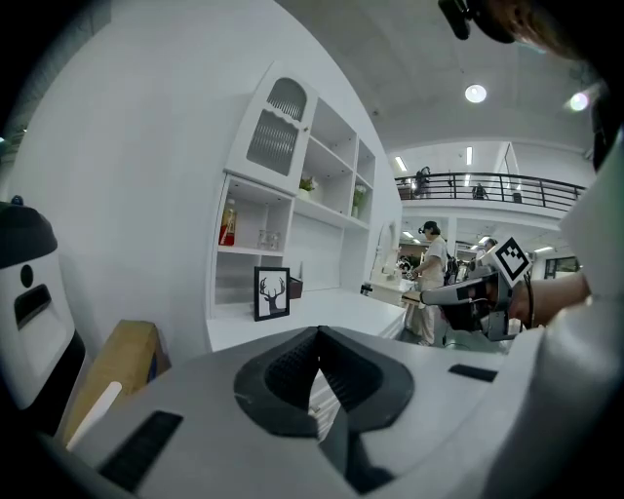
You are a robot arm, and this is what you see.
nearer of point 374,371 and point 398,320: Point 374,371.
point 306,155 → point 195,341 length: 115.1 cm.
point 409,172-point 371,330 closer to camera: Point 371,330.
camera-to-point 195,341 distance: 53.5 cm.
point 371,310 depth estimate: 79.7 cm.
